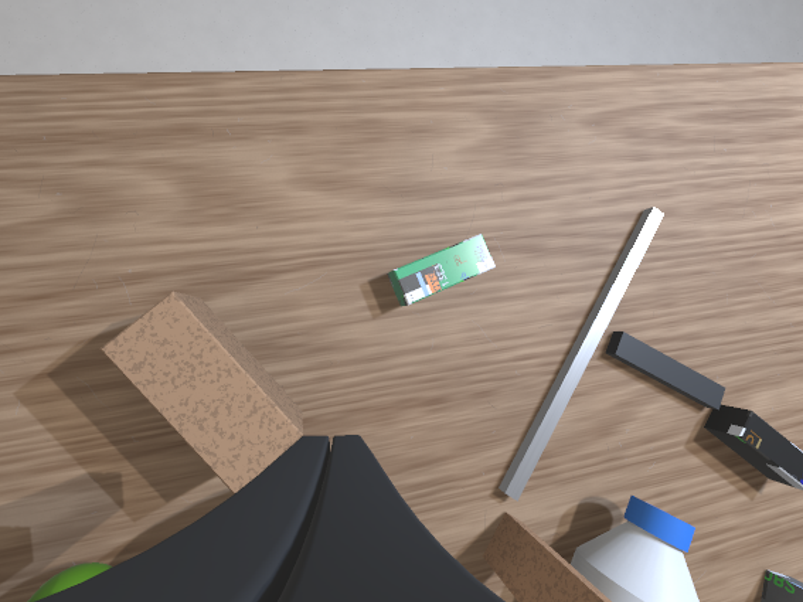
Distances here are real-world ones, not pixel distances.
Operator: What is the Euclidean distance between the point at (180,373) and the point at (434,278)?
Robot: 13.3 cm
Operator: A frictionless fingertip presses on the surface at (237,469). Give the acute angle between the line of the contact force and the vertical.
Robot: 0°
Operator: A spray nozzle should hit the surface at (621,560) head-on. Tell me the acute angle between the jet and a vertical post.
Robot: 73°
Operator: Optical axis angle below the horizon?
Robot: 76°
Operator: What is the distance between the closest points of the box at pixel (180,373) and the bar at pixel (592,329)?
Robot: 12.4 cm
